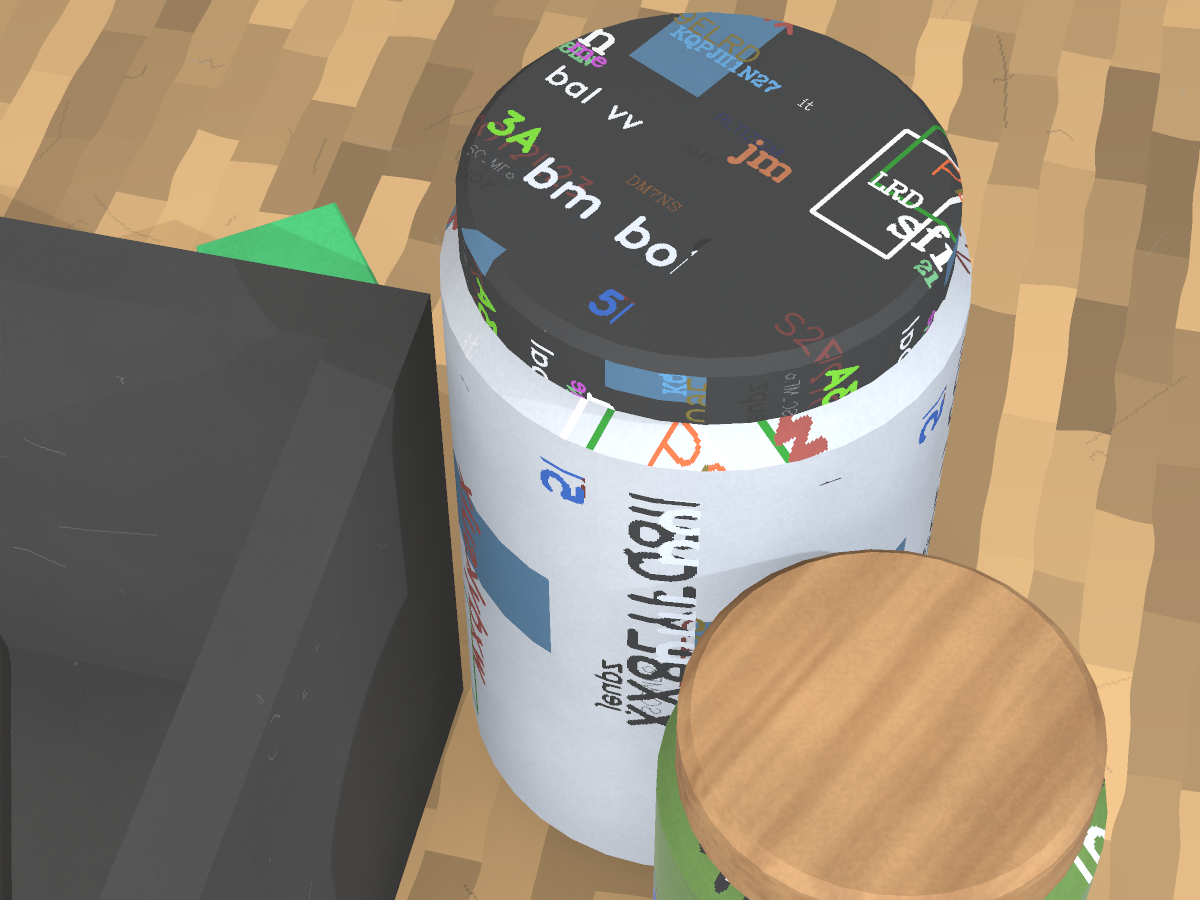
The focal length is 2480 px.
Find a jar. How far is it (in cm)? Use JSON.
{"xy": [681, 370], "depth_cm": 36.3}
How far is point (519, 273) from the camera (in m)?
0.373
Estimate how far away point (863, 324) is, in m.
0.367
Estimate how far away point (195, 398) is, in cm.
42.5
